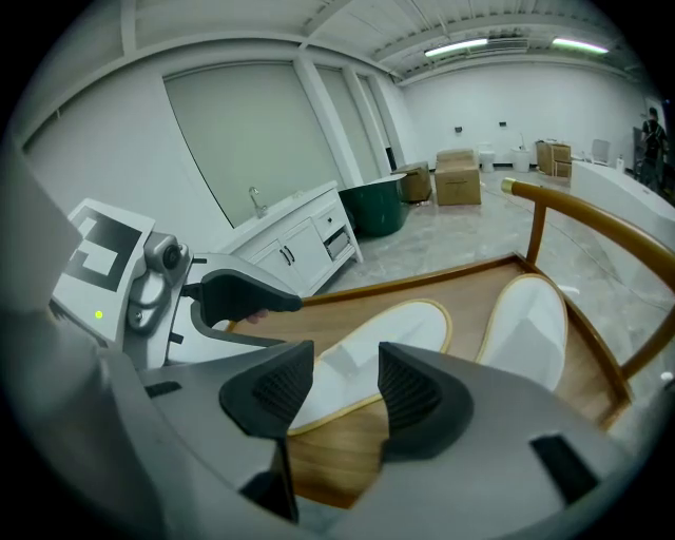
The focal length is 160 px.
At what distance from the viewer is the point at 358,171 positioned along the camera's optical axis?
2029 mm

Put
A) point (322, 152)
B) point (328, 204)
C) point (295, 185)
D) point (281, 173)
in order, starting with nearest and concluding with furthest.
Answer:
point (328, 204) < point (281, 173) < point (295, 185) < point (322, 152)

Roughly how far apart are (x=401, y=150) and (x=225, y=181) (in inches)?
128.57

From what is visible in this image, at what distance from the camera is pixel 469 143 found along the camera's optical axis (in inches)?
103.11

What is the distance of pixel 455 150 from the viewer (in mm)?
1706

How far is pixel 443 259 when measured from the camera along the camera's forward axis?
1148 millimetres

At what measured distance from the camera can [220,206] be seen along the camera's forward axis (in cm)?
106.6

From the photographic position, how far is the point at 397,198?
5.175ft

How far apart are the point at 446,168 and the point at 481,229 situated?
3.367 ft

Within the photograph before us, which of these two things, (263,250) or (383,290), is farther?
(263,250)

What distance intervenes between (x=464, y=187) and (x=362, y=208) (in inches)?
53.91

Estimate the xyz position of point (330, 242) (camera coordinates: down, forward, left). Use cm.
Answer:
(-19.1, 124.9, 10.1)

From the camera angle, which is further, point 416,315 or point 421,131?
point 421,131

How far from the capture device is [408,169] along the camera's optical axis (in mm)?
2057

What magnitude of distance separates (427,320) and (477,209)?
7.100ft

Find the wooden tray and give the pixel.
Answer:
(327,460)

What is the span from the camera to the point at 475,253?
3.446 ft

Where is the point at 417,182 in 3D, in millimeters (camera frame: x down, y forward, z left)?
(-1201, 2018, -1066)
